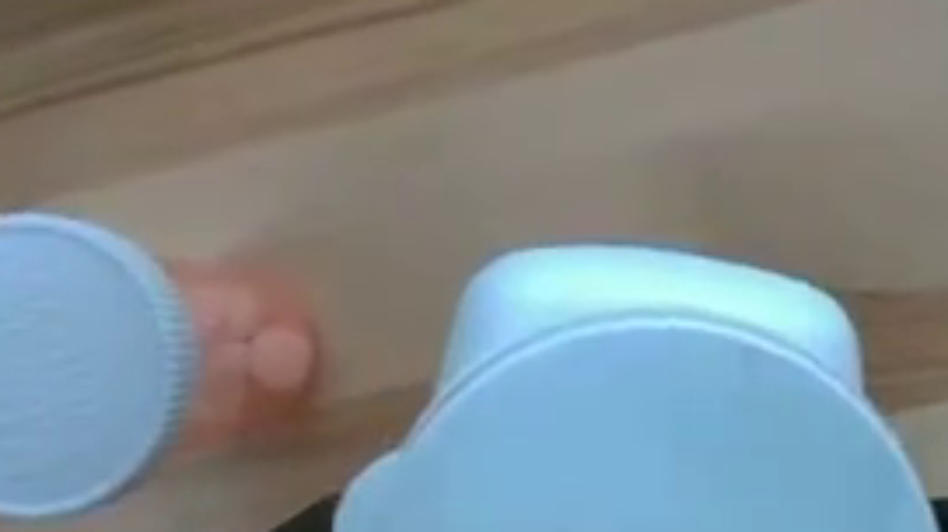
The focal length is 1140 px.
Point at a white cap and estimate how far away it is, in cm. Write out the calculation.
Pixel: (40, 351)
Edges: (40, 215), (40, 516)
Size in the image = 516 − 215 = 301 px
Real size ≈ 2.5 cm
Distance = focal length × real size ÷ size in the image = 1140 × 2.5 ÷ 301 = 9.5 cm
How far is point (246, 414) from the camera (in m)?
0.146
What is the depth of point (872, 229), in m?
0.154
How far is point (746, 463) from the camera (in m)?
0.076
